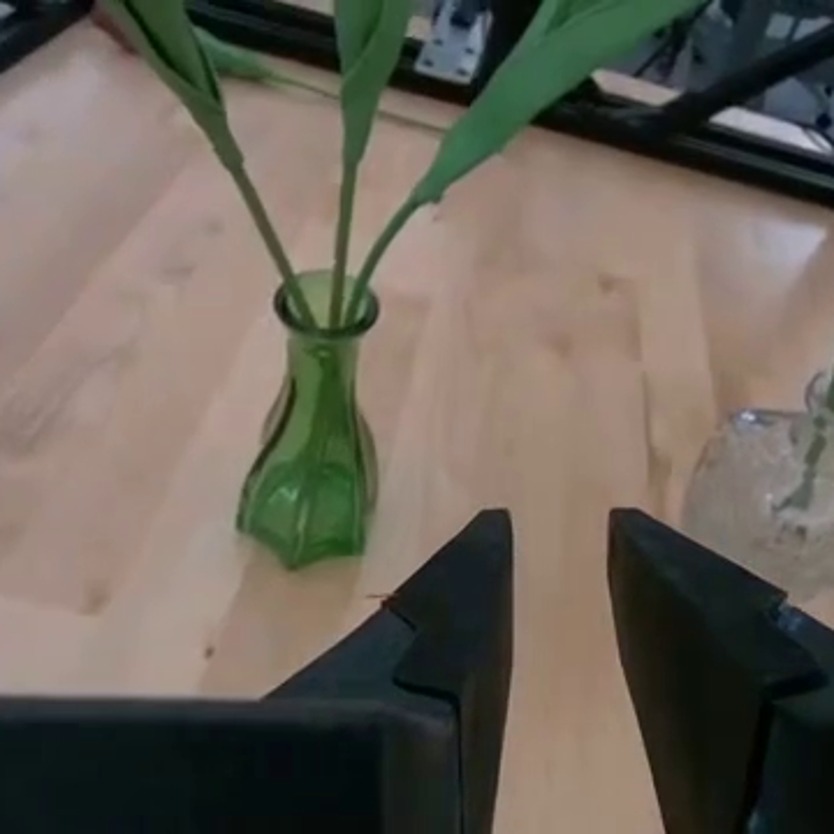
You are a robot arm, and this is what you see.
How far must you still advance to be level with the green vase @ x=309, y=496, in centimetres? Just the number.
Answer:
18.6
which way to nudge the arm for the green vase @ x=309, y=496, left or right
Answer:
left
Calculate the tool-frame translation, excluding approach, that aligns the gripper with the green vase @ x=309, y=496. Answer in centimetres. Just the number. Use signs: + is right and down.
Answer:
(-8.7, 7.9)
